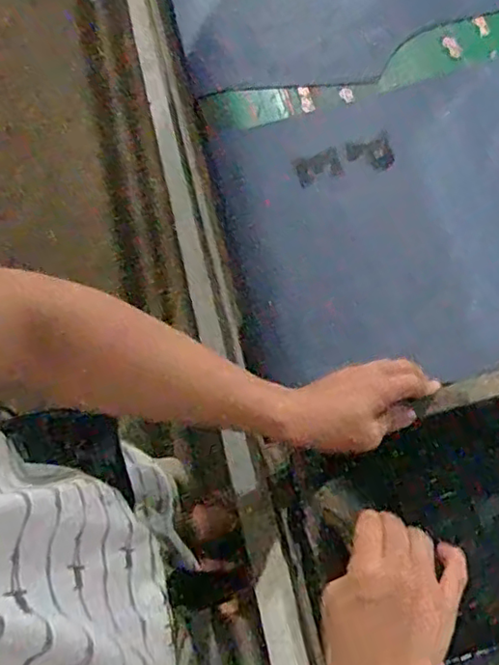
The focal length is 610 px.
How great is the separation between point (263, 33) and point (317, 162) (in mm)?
229

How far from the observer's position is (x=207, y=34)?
806 millimetres

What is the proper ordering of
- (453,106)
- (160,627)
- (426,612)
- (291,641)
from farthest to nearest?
(453,106) > (291,641) > (160,627) > (426,612)

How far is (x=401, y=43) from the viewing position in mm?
748

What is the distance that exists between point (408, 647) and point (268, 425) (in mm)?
181

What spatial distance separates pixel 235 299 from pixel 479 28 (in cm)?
48.0

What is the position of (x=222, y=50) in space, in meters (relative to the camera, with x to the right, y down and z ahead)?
(-0.038, -0.401, 0.820)

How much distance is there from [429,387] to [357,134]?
1.075ft

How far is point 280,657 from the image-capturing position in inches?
22.79

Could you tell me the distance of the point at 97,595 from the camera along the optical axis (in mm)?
435

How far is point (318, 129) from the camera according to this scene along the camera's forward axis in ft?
2.358

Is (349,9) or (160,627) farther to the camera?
(349,9)

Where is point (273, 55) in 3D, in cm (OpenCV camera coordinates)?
(3.5, -39.4, 81.4)

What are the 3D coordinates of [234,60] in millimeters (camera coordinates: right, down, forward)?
(-21, -390, 827)

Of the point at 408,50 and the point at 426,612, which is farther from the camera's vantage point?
the point at 408,50

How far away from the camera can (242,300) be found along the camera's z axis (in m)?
0.797

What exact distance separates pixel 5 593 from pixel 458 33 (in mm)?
753

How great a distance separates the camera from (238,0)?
0.762 m

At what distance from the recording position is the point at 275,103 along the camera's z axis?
0.723 meters

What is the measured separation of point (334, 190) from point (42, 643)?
0.544 metres

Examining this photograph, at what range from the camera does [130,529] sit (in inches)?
19.69

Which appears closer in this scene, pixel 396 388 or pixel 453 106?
pixel 396 388

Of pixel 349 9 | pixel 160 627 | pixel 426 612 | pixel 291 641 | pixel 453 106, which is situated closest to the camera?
pixel 426 612
